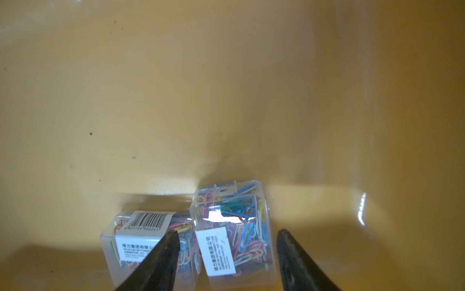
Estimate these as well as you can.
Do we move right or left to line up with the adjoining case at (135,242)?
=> left
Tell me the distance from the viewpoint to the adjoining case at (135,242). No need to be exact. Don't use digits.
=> eleven centimetres
